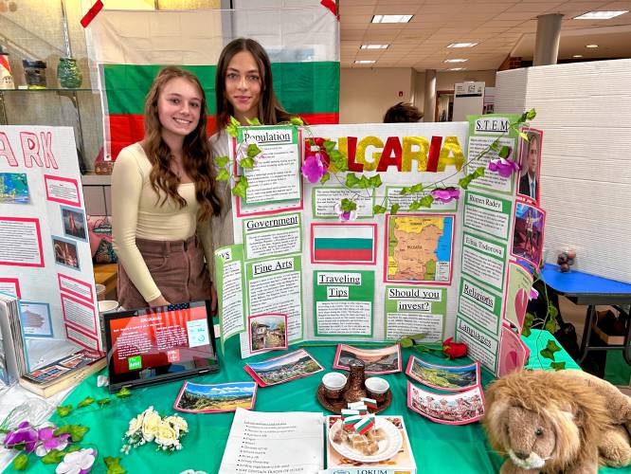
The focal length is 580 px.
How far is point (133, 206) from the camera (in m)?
1.908
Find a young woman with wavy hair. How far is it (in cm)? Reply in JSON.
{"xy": [167, 199], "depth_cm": 194.7}
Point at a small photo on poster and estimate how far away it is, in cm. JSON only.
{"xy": [530, 164], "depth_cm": 150.4}
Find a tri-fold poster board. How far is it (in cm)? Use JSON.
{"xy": [388, 246], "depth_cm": 177.1}
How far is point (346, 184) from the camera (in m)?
1.725
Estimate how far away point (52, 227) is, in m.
1.711
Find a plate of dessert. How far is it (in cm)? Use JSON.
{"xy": [367, 442], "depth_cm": 134.4}
